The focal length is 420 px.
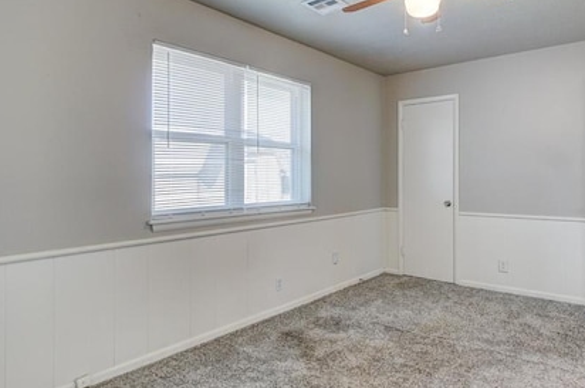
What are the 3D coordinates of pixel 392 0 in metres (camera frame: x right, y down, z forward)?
(0.72, -1.37, 2.88)

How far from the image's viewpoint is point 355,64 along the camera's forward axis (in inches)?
179

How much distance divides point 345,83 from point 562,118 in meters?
2.18

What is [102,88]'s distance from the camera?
2.59 meters

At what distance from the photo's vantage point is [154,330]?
113 inches

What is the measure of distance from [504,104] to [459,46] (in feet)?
2.70

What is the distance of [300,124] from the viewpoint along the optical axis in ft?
13.1

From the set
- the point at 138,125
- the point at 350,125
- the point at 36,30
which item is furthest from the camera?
the point at 350,125

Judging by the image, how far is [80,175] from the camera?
2.51 m

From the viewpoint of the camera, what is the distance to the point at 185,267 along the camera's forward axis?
3028mm

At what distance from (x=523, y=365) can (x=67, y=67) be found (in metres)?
3.23

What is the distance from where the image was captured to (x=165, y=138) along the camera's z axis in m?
2.89

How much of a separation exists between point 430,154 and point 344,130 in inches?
42.1

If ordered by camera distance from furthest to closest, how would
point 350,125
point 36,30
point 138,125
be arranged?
point 350,125 > point 138,125 > point 36,30

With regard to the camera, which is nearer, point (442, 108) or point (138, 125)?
point (138, 125)

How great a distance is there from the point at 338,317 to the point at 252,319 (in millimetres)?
722

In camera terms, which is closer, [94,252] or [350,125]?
[94,252]

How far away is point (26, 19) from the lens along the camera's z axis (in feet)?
7.53

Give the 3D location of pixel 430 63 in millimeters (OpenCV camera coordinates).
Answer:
(1514, -1422, 4396)

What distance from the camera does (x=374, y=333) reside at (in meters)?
3.19

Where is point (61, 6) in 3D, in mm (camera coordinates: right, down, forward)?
(-1257, -1035, 2419)

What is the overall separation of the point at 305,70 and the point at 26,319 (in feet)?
9.41
